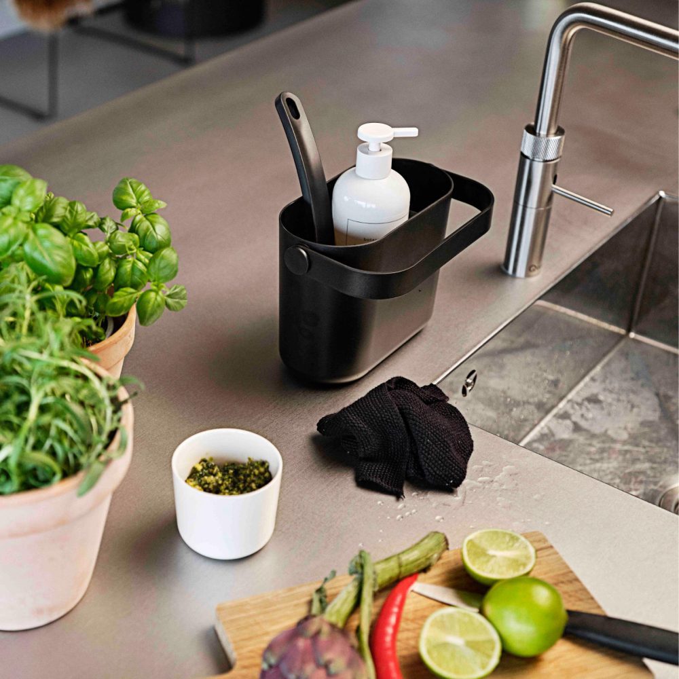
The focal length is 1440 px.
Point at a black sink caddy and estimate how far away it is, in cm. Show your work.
Pixel: (370, 278)
Edges: (282, 360), (474, 180)
Apparent size = sqrt((474 - 282)^2 + (360 - 180)^2) = 263 px
Actual size: about 20.8 cm
Depth = focal length * actual size / apparent size = 1440 * 20.8 / 263 = 113.9 cm
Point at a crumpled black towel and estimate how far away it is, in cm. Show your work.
Pixel: (403, 436)
Edges: (320, 420), (471, 451)
Apparent size = sqrt((471 - 320)^2 + (451 - 420)^2) = 154 px
Actual size: about 11.8 cm
Depth = focal length * actual size / apparent size = 1440 * 11.8 / 154 = 110.3 cm
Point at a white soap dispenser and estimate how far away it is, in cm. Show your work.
Pixel: (371, 189)
Edges: (357, 244), (387, 125)
Apparent size = sqrt((387 - 357)^2 + (244 - 125)^2) = 123 px
Actual size: about 9.5 cm
Depth = focal length * actual size / apparent size = 1440 * 9.5 / 123 = 111.2 cm
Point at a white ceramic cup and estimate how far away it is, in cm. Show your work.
Pixel: (225, 510)
Edges: (223, 429), (227, 558)
Apparent size = sqrt((227 - 223)^2 + (558 - 429)^2) = 129 px
Actual size: about 9.1 cm
Depth = focal length * actual size / apparent size = 1440 * 9.1 / 129 = 101.6 cm
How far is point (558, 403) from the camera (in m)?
1.453
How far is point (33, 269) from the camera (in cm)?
95.4
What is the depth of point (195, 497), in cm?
98.6
